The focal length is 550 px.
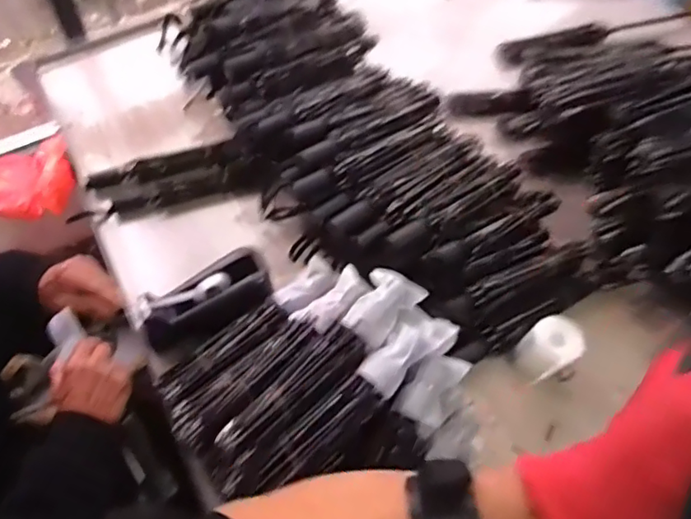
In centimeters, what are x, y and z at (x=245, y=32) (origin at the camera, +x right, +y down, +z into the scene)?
(-17.4, -39.4, 92.6)

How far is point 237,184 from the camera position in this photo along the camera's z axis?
3.101 ft

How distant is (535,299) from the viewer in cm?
86.2

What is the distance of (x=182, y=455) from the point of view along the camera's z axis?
0.746 meters

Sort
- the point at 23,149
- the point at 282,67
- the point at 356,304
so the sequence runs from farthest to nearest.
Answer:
the point at 23,149, the point at 282,67, the point at 356,304

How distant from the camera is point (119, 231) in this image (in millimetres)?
900

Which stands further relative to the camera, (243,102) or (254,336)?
(243,102)

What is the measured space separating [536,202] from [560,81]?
237mm

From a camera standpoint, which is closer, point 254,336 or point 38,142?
point 254,336

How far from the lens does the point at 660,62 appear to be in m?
0.988

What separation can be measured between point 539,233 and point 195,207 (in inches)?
21.84

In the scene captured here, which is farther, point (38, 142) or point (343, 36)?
point (38, 142)

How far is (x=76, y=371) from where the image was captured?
627mm

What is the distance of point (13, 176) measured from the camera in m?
1.340

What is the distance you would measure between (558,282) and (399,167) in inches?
11.26

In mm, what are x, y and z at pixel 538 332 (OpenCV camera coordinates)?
(249, 95, 797)

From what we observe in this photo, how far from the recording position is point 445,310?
81.1 cm

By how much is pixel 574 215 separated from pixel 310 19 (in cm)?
55.0

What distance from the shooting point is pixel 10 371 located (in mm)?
812

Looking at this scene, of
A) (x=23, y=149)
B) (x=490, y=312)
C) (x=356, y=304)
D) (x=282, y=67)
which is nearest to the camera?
(x=356, y=304)

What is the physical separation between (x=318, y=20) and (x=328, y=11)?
0.034m

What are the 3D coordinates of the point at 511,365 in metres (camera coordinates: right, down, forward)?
(0.234, 0.152, 0.869)

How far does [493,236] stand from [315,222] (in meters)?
0.259
